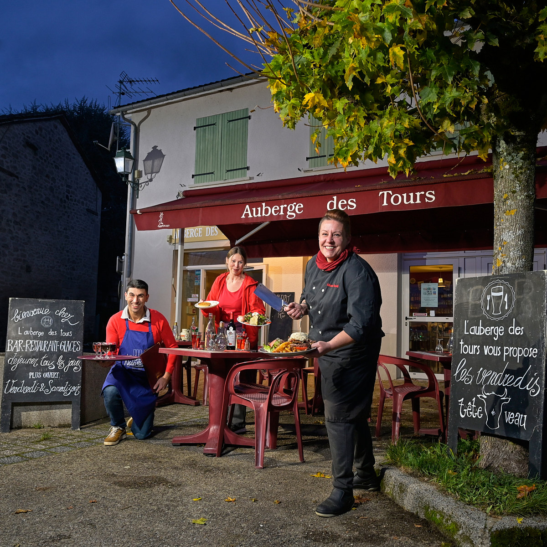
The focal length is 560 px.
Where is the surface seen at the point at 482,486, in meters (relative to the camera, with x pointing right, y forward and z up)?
(1.23, 3.29, -1.24)

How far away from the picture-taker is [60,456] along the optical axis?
4590 mm

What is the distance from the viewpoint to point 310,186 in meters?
7.25

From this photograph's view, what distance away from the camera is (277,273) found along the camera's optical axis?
39.2 ft

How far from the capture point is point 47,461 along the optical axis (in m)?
4.42

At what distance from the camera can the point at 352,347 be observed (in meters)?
3.36

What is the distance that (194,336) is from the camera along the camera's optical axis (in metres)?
5.36

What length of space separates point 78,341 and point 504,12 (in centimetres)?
467

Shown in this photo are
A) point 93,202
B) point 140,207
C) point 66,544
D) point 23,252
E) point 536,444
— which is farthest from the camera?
point 93,202

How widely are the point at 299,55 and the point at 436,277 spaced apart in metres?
7.32

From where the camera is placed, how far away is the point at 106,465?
14.3 ft

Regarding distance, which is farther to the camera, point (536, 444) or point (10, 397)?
point (10, 397)

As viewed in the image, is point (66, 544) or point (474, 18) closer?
point (66, 544)

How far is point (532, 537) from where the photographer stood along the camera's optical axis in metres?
2.81

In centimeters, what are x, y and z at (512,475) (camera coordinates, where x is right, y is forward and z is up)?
(151, 354, -128)

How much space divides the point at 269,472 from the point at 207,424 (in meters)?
1.87

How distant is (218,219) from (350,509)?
176 inches

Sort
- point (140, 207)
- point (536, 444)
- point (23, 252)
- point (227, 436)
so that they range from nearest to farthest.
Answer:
1. point (536, 444)
2. point (227, 436)
3. point (140, 207)
4. point (23, 252)

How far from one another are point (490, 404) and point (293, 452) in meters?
1.88

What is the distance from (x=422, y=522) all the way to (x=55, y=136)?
1916 centimetres

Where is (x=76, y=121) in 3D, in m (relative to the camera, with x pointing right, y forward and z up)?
(-10.45, 29.84, 8.05)

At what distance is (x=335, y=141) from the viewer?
4559 mm

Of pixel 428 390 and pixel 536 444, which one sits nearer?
pixel 536 444
